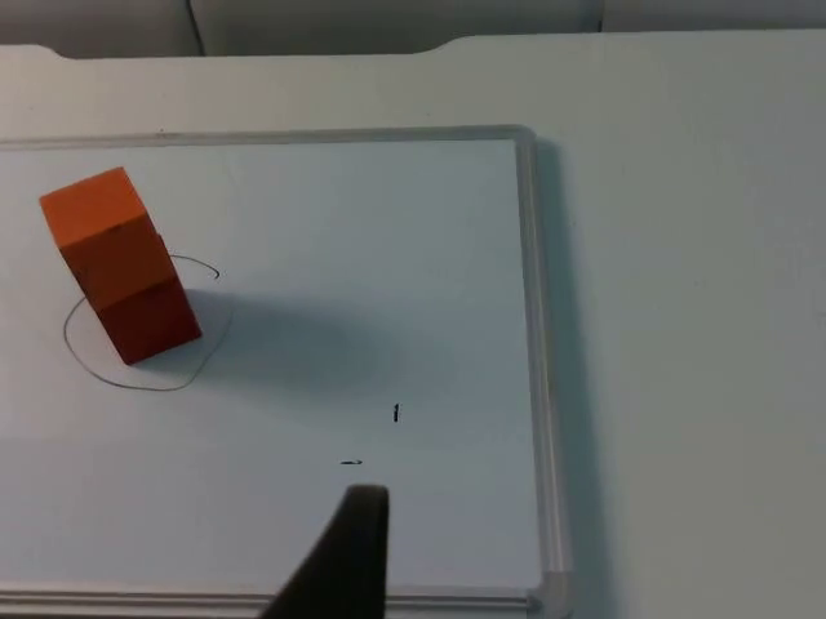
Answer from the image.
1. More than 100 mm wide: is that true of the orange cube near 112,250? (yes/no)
no
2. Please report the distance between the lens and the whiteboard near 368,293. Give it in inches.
around 20.3 in
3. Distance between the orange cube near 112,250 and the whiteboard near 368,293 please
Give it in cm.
around 16.1 cm
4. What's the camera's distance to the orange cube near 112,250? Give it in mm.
around 424 mm
